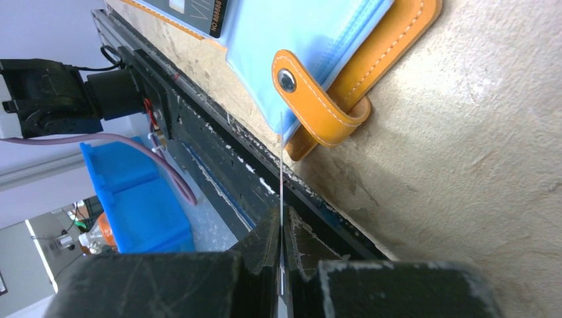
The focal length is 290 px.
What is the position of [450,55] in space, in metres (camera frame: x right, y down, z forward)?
(0.048, -0.031, 0.083)

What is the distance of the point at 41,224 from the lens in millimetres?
1020

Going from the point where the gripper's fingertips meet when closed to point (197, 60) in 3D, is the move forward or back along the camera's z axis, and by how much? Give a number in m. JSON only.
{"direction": "forward", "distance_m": 0.092}

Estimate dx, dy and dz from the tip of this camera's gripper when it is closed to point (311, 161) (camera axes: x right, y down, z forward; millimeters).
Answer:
(16, -27, 12)

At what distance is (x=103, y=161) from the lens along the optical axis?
57.0 centimetres

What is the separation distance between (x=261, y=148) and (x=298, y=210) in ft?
0.167

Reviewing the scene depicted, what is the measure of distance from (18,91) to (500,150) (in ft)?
1.395

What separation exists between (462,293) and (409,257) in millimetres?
105

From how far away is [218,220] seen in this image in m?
0.337

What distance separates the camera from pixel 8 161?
0.584 m

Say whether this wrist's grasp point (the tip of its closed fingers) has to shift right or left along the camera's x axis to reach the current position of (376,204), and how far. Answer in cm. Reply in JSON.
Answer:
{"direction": "right", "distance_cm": 4.3}

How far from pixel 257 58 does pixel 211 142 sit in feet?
0.472

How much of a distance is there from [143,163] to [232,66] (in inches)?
19.51

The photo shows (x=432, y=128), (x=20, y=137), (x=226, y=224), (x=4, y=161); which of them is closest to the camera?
(x=432, y=128)

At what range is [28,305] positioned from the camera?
2314 mm

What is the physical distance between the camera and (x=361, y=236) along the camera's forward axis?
0.484 feet

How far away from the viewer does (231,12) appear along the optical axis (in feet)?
0.493

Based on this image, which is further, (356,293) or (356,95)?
(356,95)

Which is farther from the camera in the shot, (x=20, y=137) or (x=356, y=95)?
(x=20, y=137)

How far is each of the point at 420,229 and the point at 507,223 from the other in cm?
3.2

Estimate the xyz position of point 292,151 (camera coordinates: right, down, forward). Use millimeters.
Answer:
(3, -7, 161)

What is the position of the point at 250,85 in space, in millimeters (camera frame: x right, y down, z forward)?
(-20, -43, 159)

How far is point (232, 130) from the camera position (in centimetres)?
23.3

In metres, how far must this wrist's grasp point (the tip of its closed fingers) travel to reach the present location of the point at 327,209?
0.031

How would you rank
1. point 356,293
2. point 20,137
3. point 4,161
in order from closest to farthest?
point 356,293
point 20,137
point 4,161

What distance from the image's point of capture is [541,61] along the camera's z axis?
0.068 m

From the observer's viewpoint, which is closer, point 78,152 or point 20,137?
point 20,137
